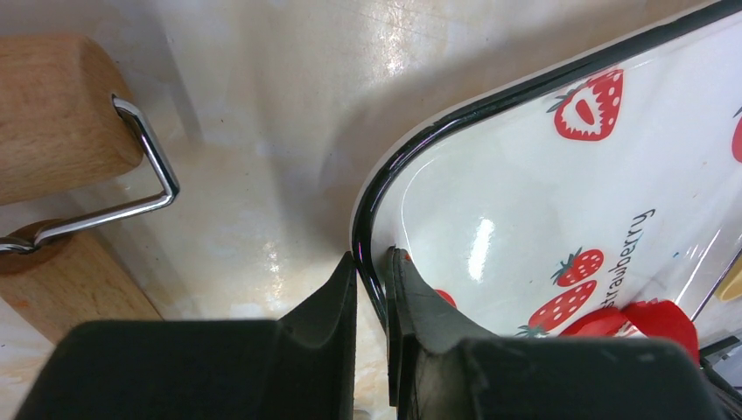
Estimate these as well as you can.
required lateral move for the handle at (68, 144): left
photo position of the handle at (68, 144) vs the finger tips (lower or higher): higher
